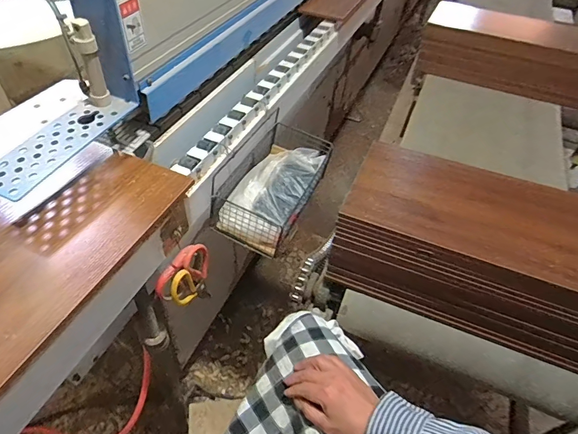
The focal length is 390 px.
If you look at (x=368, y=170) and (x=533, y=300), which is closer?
(x=533, y=300)

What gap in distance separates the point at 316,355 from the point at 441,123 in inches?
36.22

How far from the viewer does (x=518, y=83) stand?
1366 mm

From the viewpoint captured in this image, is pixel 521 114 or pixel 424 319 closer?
pixel 424 319

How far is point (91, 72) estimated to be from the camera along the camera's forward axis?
0.525m

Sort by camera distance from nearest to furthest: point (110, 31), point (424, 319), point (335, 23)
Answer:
point (110, 31), point (424, 319), point (335, 23)

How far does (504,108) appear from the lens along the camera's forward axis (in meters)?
1.218

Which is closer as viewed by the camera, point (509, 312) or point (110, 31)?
point (110, 31)

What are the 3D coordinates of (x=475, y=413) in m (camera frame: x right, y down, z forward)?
(0.588, 0.625, 1.296)

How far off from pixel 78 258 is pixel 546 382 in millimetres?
733

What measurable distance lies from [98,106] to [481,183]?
2.129 ft

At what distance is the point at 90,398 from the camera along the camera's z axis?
117.8 cm

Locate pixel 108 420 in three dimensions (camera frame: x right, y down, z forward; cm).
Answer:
(-55.1, 61.9, 114.4)

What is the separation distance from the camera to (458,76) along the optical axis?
1.461 m

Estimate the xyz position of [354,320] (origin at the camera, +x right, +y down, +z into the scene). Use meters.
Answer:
(0.119, 0.190, 0.730)

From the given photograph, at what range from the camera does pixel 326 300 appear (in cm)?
76.7

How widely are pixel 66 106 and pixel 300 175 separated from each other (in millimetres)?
443

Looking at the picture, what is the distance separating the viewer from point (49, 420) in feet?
3.674

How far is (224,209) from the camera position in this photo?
66.5 centimetres

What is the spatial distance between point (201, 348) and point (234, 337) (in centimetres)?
12.6

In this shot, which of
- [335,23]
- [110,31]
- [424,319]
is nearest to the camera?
[110,31]

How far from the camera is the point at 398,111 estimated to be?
55.80 inches

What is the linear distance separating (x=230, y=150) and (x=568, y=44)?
4.871 ft
